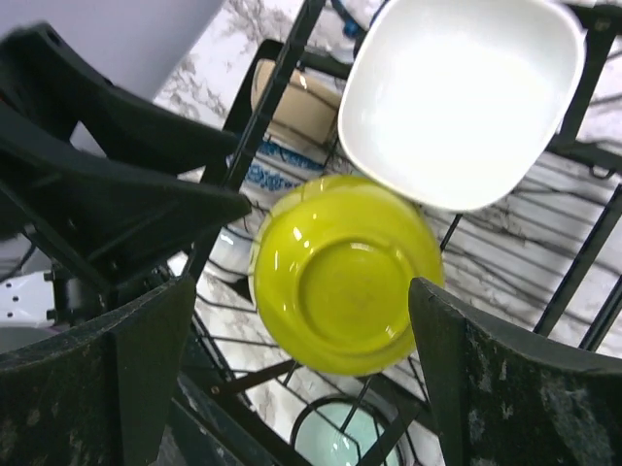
How far does the camera sit from the spot at pixel 582,93?

22.0 centimeters.

For this image, determine the depth of the spot at pixel 457,382.

9.8 centimeters.

What distance is the spot at pixel 26,84 from the camera at?

18.7 centimeters.

Where along the depth axis is the spot at pixel 306,443, counting from the camera?

39.8 centimeters.

How far is it from the spot at pixel 537,358 over to the spot at pixel 582,93?

21.9 centimeters.

